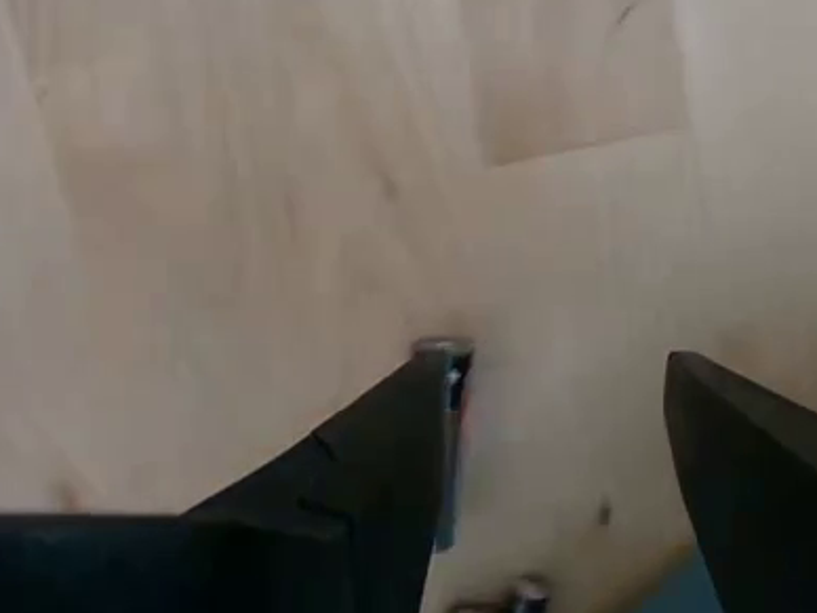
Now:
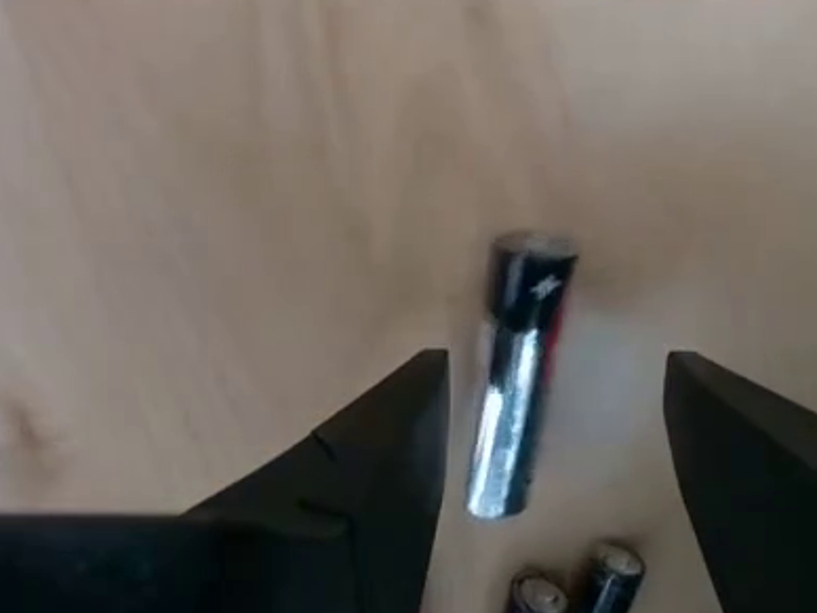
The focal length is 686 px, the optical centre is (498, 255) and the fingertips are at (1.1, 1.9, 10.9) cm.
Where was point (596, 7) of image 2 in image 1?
[471, 177]
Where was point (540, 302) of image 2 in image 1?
[450, 387]
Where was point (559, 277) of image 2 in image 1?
[460, 369]
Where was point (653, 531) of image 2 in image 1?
[557, 567]
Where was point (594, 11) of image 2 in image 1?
[470, 180]
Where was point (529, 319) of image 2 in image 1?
[444, 400]
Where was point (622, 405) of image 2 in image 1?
[521, 461]
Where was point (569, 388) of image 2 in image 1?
[478, 451]
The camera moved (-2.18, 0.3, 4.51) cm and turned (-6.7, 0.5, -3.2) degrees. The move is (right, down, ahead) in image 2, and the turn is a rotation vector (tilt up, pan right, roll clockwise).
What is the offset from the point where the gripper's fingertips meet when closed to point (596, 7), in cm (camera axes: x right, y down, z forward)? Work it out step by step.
In image 1: (471, 177)
Lens distortion: small
With the camera's turn undone = (471, 177) rotated by (6.7, -0.5, 3.2) degrees = (471, 93)
Disparity in x = 471 - 596 = -125 px
Pixels from centre = 471 - 498 = -27 px
Depth = (focal length * move right - pixels from centre * move ahead) / disparity = (686 * (-2.18) - (-27) * 4.51) / (-125) = (-1495.48 - (-121.77)) / (-125) = -1373.71 / (-125) = 11.0 cm
Right of the camera = (x - centre x) * depth / focal length = (596 - 498) * 11.0 / 686 = 1.6 cm
Down from the camera = (y - centre y) * depth / focal length = (7 - 255) * 11.0 / 686 = -4.0 cm
Offset = (right, down, depth) - fingertips = (1.6, -4.0, 11.0) - (1.1, 1.9, 10.9) = (0.5, -5.9, 0.1) cm
Between the fingers? no
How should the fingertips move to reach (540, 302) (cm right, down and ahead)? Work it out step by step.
In image 1: (450, 387)
Lens distortion: small
With the camera's turn undone = (450, 387) rotated by (6.7, -0.5, 3.2) degrees = (440, 302)
Disparity in x = 440 - 540 = -100 px
Pixels from centre = 440 - 498 = -58 px
Depth = (focal length * move right - pixels from centre * move ahead) / disparity = (686 * (-2.18) - (-58) * 4.51) / (-100) = (-1495.48 - (-261.58)) / (-100) = -1233.9 / (-100) = 12.3 cm
Right of the camera = (x - centre x) * depth / focal length = (540 - 498) * 12.3 / 686 = 0.8 cm
Down from the camera = (y - centre y) * depth / focal length = (302 - 255) * 12.3 / 686 = 0.8 cm
Offset = (right, down, depth) - fingertips = (0.8, 0.8, 12.3) - (1.1, 1.9, 10.9) = (-0.3, -1.1, 1.4) cm
Between the fingers? no
